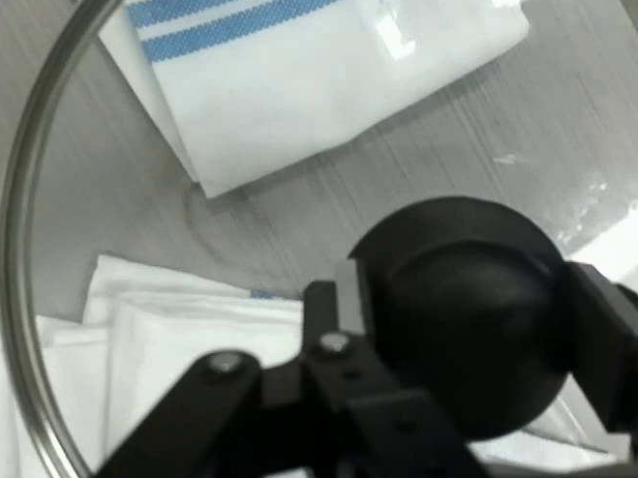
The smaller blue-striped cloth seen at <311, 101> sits 0.29 metres from the camera.
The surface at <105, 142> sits 0.31 metres from the camera.
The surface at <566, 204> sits 0.31 metres from the camera.
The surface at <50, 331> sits 0.31 metres from the camera.
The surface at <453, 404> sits 0.15 metres from the camera.
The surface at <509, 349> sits 0.15 metres from the camera.
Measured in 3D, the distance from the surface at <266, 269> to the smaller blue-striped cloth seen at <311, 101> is 0.08 metres.
